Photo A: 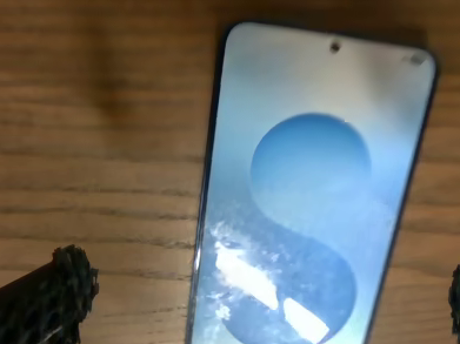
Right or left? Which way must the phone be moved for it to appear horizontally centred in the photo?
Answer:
left
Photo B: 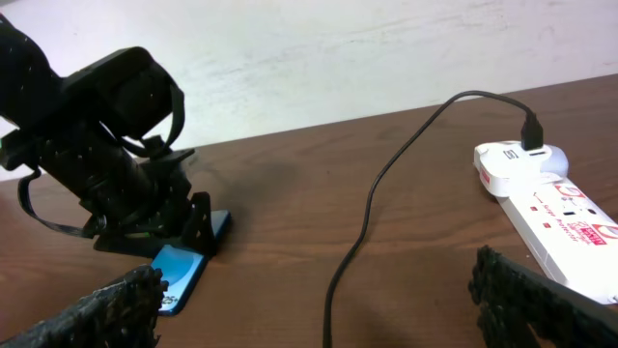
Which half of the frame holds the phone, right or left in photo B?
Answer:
left
